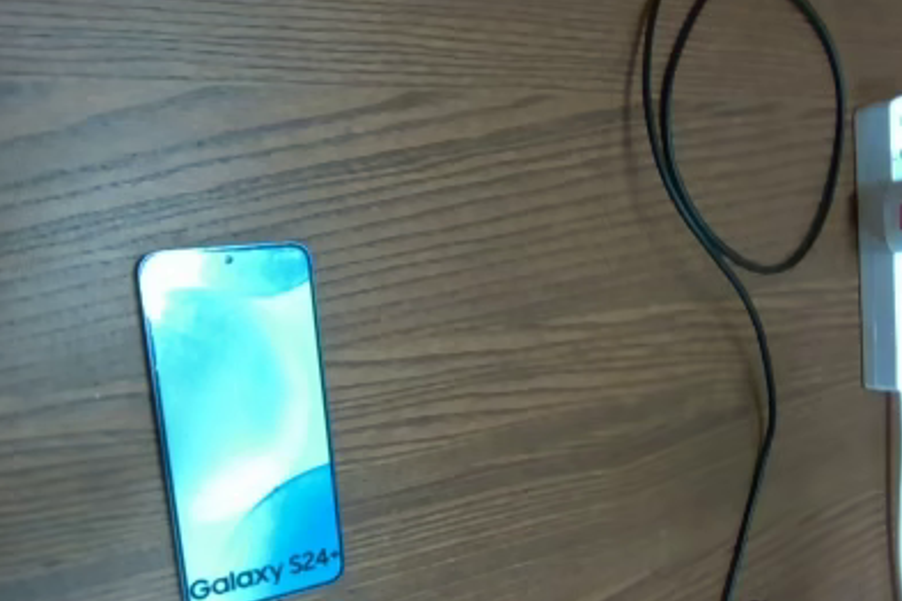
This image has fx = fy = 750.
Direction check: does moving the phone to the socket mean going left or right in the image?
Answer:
right
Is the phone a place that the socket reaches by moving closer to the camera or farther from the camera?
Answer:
closer
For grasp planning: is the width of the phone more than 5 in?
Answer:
no
